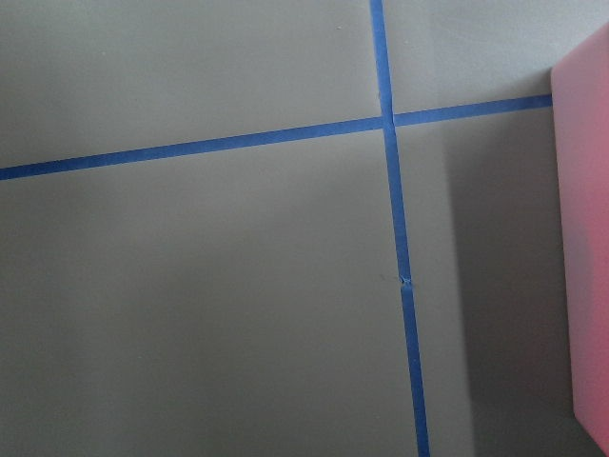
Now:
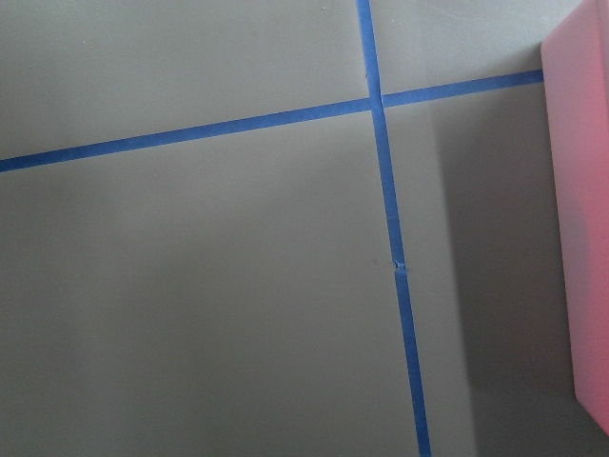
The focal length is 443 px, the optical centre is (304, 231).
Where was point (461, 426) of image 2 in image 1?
[461, 438]
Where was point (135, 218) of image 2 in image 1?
[148, 227]
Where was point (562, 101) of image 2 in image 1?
[570, 127]
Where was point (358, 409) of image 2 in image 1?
[361, 420]
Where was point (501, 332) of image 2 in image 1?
[503, 349]
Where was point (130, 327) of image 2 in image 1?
[140, 333]
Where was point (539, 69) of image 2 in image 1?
[548, 93]
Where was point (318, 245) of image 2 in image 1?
[327, 258]
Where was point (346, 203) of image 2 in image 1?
[356, 218]
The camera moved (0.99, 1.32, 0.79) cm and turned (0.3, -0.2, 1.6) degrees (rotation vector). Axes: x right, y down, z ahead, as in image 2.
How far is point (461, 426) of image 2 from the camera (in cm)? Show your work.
Same point in image 1: (461, 438)
Lens distortion: small
With the camera's turn undone = (461, 438) rotated by (-0.3, 0.2, -1.6) degrees = (469, 437)
Shift in y = 437 - 426 = 11 px
Pixels from centre = 437 - 231 = 206 px
Depth = (focal length * move down - pixels from centre * move ahead) / shift = (443 * 1.32 - 206 * 0.79) / 11 = (584.76 - 162.74) / 11 = 422.02 / 11 = 38.4 cm
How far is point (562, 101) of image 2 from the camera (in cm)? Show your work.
Same point in image 1: (570, 127)
Lens distortion: small
With the camera's turn undone = (570, 127) rotated by (-0.3, 0.2, -1.6) degrees = (569, 122)
Shift in y = 122 - 101 = 21 px
Pixels from centre = 122 - 231 = -109 px
Depth = (focal length * move down - pixels from centre * move ahead) / shift = (443 * 1.32 - (-109) * 0.79) / 21 = (584.76 - (-86.11)) / 21 = 670.87 / 21 = 31.9 cm
